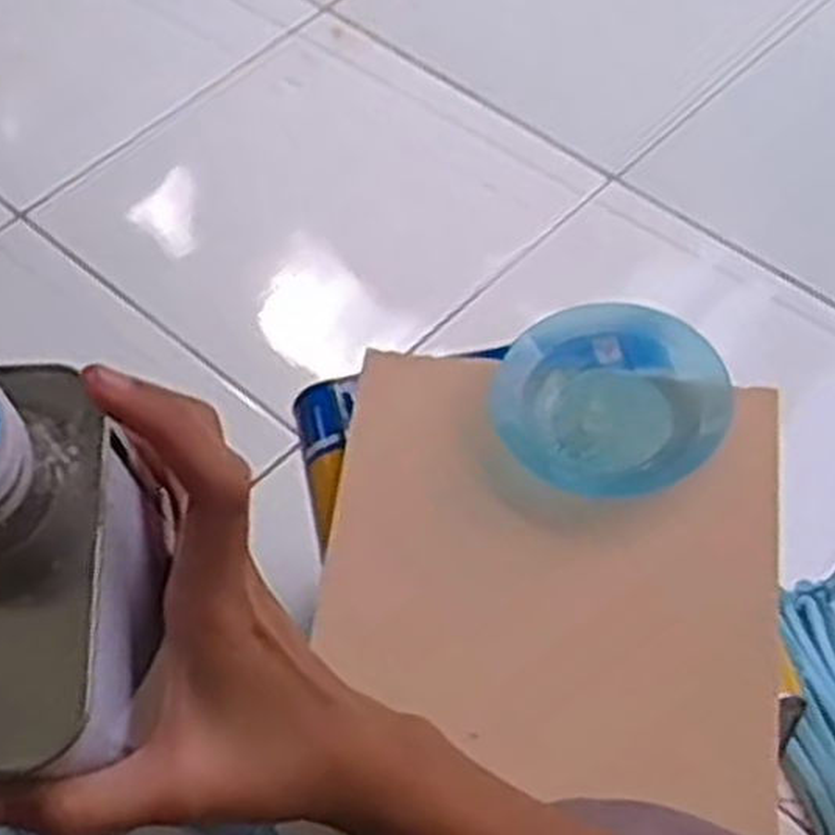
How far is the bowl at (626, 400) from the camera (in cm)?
66.7
